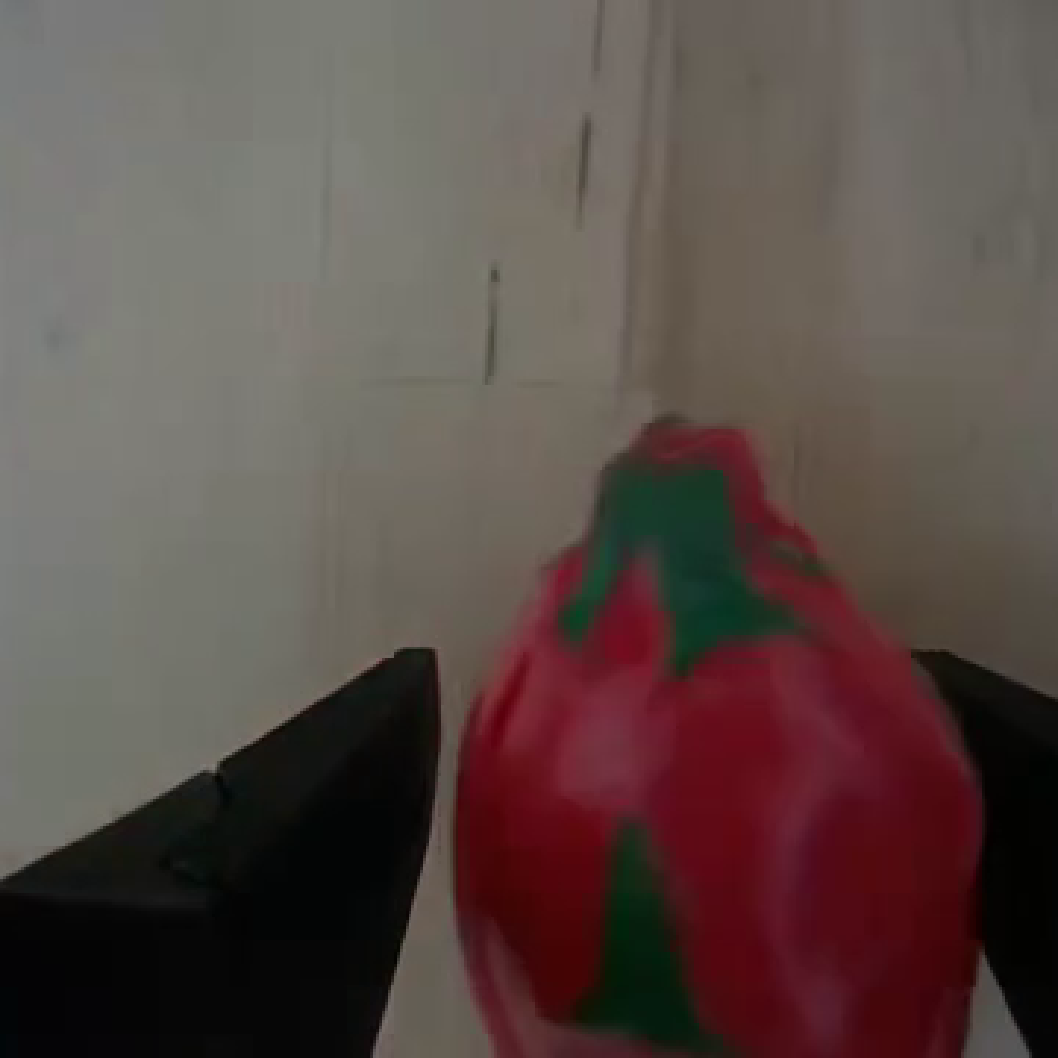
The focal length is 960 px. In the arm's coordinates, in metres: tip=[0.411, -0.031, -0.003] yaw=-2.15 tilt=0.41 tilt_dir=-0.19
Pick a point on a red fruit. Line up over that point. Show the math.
Red fruit: at (721, 803)
Where the gripper would land: (676, 703)
Error right in the picture ≈ 0.006 m
Error up in the picture ≈ -0.001 m
Picture right, in the arm's axes = (cos(yaw), sin(yaw)) = (cos(-2.15), sin(-2.15)) = (-0.547, -0.837)
Picture up, in the arm's axes = (-sin(yaw), cos(yaw)) = (0.837, -0.547)
Move = error right * picture right + error up * picture up = 0.006 * (-0.547, -0.837) + (-0.001) * (0.837, -0.547) = (-0.004, -0.004) m
Goal = tip + move = (0.411, -0.031) + (-0.004, -0.004) = (0.407, -0.035) m
Length of the move = sqrt((-0.004)^2 + (-0.004)^2) = 0.006 m
Lined up before the move (within 0.02 m)? 0.006 < 0.02, so yes
